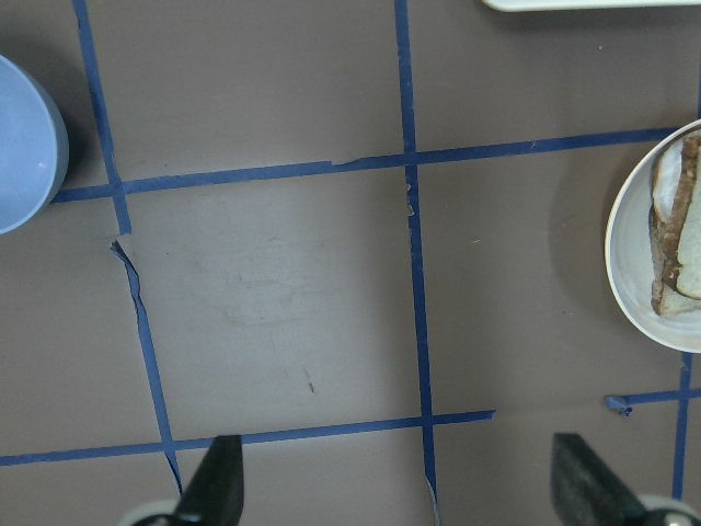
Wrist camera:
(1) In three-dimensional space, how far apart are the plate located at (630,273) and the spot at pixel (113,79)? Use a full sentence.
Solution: Measured point to point, the plate located at (630,273) and the spot at pixel (113,79) are 447 millimetres apart.
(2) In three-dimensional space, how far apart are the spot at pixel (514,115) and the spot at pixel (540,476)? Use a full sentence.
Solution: Measured point to point, the spot at pixel (514,115) and the spot at pixel (540,476) are 338 millimetres apart.
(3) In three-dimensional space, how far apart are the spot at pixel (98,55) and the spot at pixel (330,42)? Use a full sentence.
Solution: Measured point to point, the spot at pixel (98,55) and the spot at pixel (330,42) are 178 millimetres apart.
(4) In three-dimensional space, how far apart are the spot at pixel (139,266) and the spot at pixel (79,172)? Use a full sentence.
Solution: Measured point to point, the spot at pixel (139,266) and the spot at pixel (79,172) are 89 millimetres apart.
